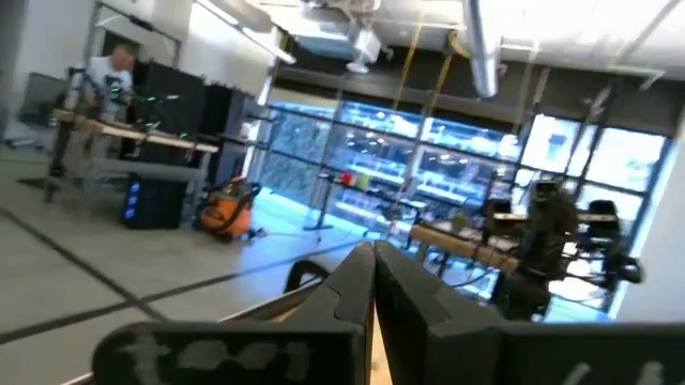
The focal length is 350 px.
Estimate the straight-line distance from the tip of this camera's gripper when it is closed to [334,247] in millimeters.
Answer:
3875

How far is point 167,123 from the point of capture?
3.531 metres

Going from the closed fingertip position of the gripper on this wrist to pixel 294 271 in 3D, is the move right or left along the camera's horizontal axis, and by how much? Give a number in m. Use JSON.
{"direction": "left", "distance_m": 0.119}

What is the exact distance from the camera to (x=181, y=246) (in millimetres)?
2861

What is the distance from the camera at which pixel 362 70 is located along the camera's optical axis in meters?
4.821

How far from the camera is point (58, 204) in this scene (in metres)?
3.019

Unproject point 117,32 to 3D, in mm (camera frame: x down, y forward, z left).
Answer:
(-1865, 3910, 2598)

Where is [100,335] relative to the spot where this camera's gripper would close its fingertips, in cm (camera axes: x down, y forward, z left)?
(61.0, 143.6, 111.4)

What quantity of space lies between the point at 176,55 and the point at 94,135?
192.0 cm

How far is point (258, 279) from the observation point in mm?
2609

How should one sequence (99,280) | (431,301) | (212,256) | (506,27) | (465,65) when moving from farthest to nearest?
(465,65) → (506,27) → (212,256) → (99,280) → (431,301)

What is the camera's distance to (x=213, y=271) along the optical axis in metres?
2.554

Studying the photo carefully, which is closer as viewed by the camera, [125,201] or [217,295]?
[217,295]

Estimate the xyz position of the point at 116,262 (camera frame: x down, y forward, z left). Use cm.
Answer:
(44.3, 228.5, 152.2)

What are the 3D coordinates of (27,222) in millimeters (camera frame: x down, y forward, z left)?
(199, 2530, 2344)

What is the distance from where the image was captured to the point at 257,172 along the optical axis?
5230 millimetres

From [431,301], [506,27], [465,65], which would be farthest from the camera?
[465,65]

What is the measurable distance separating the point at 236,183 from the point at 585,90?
3.839 meters

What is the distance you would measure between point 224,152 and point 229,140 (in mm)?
146

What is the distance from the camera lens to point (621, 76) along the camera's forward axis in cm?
361.9

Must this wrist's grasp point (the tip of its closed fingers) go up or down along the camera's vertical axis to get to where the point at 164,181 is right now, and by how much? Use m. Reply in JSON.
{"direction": "up", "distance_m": 0.151}

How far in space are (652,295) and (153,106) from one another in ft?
17.089

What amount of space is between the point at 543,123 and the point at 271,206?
12.162ft

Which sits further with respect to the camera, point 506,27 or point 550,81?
point 550,81

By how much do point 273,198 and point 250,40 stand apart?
231.2 cm

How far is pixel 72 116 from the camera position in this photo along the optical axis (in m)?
3.124

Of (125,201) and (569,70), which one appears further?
(569,70)
